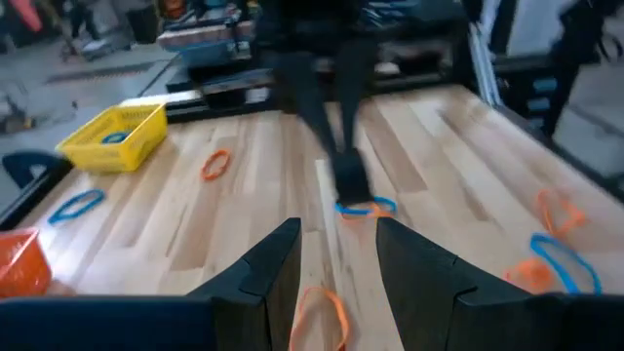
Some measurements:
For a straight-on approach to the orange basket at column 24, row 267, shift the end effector 287 mm to the left and 127 mm down.
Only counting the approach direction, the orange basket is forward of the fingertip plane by 154 mm.
